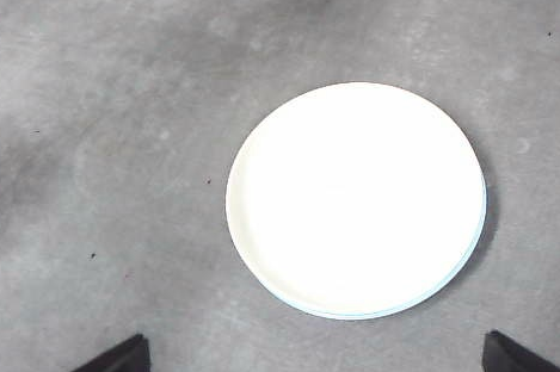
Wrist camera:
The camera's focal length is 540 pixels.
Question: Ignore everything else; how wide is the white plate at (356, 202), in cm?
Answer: approximately 20.2 cm

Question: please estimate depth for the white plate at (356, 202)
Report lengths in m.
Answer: approximately 0.450 m

